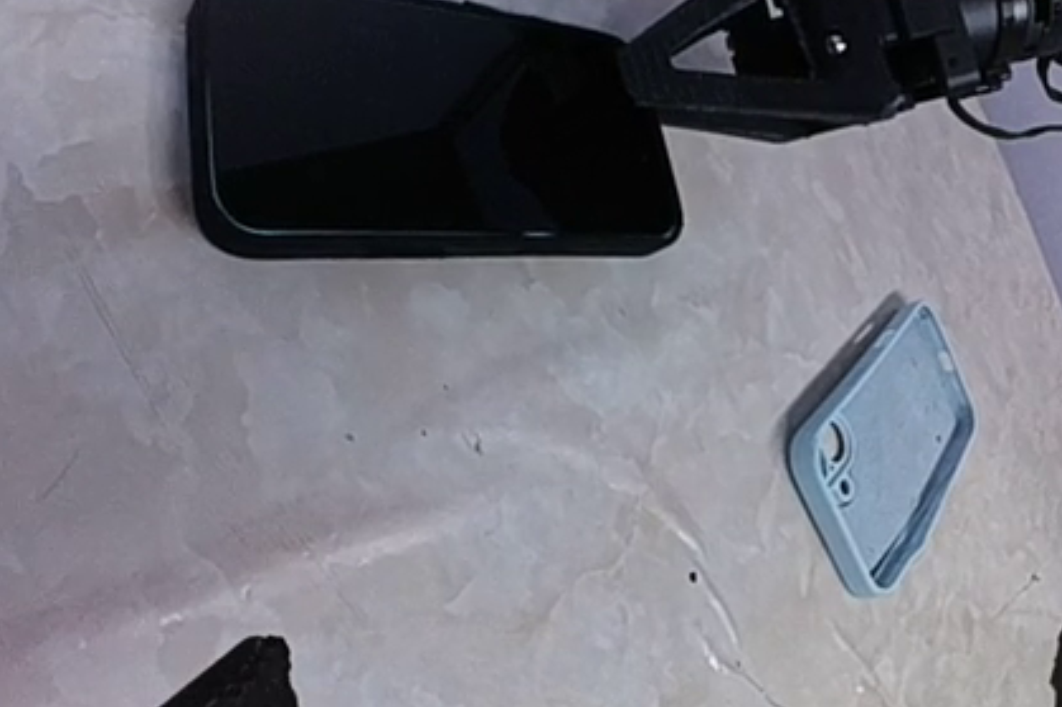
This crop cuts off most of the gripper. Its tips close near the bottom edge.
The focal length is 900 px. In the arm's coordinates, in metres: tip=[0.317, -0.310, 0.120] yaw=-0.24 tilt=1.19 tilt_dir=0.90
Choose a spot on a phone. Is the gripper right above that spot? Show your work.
Phone: pixel (366, 125)
Going straight down, the gripper lands at: (285, 688)
Error right in the picture ≈ -0.007 m, ignoring height (the point only appears right of the landing spot because of the viewpoint)
Error up in the picture ≈ 0.136 m
Picture right, in the arm's axes = (cos(yaw), sin(yaw)) = (cos(-0.24), sin(-0.24)) = (0.971, -0.238)
Picture up, in the arm's axes = (-sin(yaw), cos(yaw)) = (0.238, 0.971)
Move = error right · picture right + error up · picture up = -0.007 · (0.971, -0.238) + 0.136 · (0.238, 0.971) = (0.026, 0.134) m
Goal = tip + move = (0.317, -0.310) + (0.026, 0.134) = (0.343, -0.176) m
Length of the move = √(0.026² + 0.134²) = 0.136 m
Lined up (within 0.02 m)? 0.136 ≥ 0.02, so no
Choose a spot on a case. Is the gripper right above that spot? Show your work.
Case: pixel (878, 454)
Going straight down, the gripper lands at: (285, 688)
Error right in the picture ≈ 0.237 m
Error up in the picture ≈ 0.107 m
Picture right, in the arm's axes = (cos(yaw), sin(yaw)) = (cos(-0.24), sin(-0.24)) = (0.971, -0.238)
Picture up, in the arm's axes = (-sin(yaw), cos(yaw)) = (0.238, 0.971)
Move = error right · picture right + error up · picture up = 0.237 · (0.971, -0.238) + 0.107 · (0.238, 0.971) = (0.256, 0.047) m
Goal = tip + move = (0.317, -0.310) + (0.256, 0.047) = (0.573, -0.263) m
Length of the move = √(0.256² + 0.047²) = 0.260 m
Lined up (within 0.02 m)? 0.260 ≥ 0.02, so no
